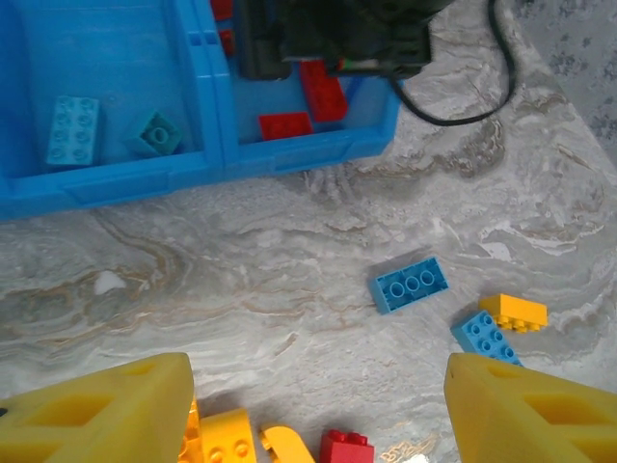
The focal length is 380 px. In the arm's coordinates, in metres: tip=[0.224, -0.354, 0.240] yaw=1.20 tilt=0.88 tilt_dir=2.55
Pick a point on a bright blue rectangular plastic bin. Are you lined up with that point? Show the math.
Bright blue rectangular plastic bin: pixel (116, 183)
Spot straight below the gripper: (245, 386)
Error right in the image ≈ -0.106 m
Error up in the image ≈ 0.134 m
Image right, in the arm's axes = (cos(yaw), sin(yaw)) = (cos(1.20), sin(1.20)) = (0.362, 0.932)
Image up, in the arm's axes = (-sin(yaw), cos(yaw)) = (-0.932, 0.362)
Move = error right · image right + error up · image up = -0.106 · (0.362, 0.932) + 0.134 · (-0.932, 0.362) = (-0.163, -0.050) m
Target = tip + move = (0.224, -0.354) + (-0.163, -0.050) = (0.061, -0.404) m
Distance to move = √((-0.163)² + (-0.050)²) = 0.170 m
Lined up (within 0.02 m)? 0.170 ≥ 0.02, so no
